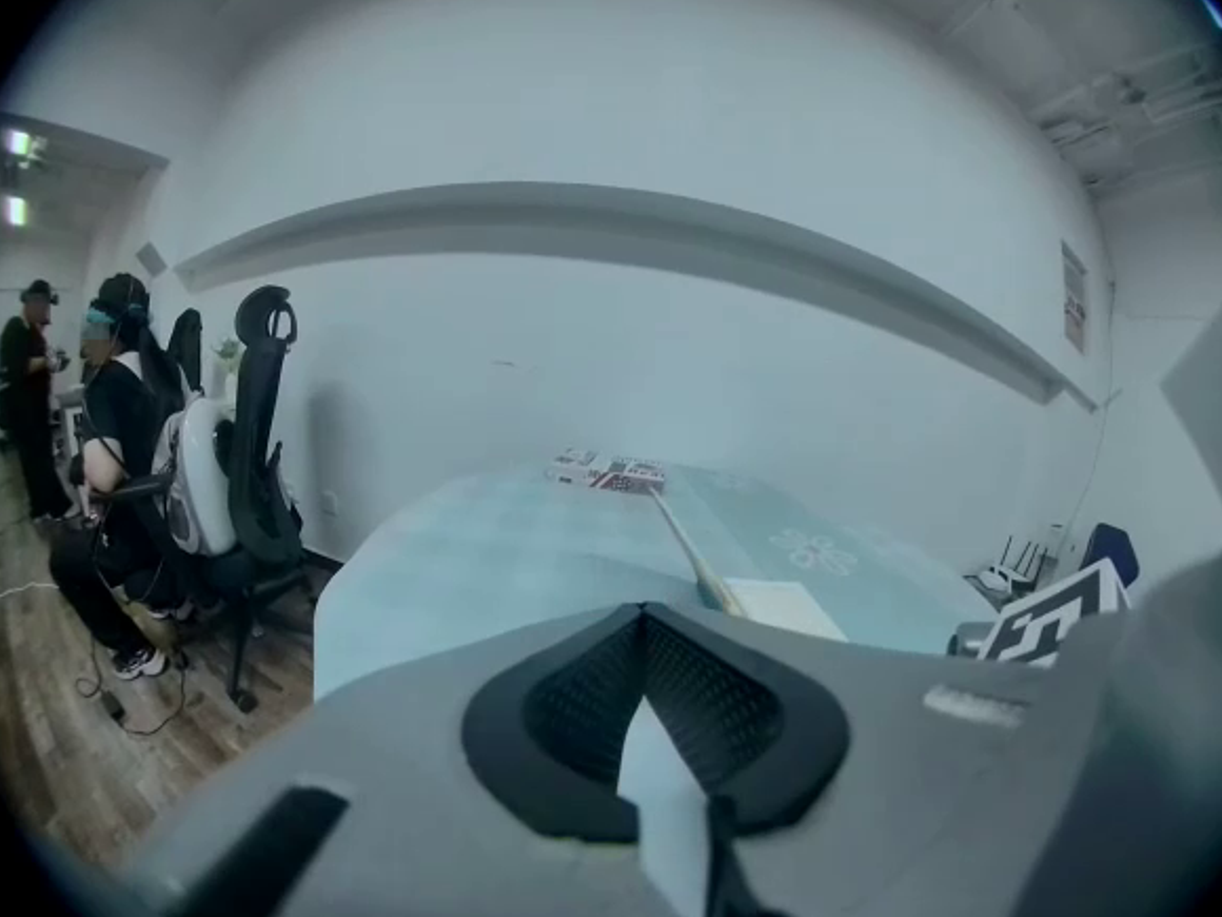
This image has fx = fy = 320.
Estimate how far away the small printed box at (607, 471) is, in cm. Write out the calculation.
Actual size ≈ 25.6 cm
Endpoints: (552, 462), (664, 481)
Size in the image = √((664 - 552)² + (481 - 462)²) = 114 px
Distance = focal length × actual size / size in the image = 320 × 25.6 / 114 = 71.9 cm
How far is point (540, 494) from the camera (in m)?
0.600
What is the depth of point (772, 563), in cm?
45.5
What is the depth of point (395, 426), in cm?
98.6
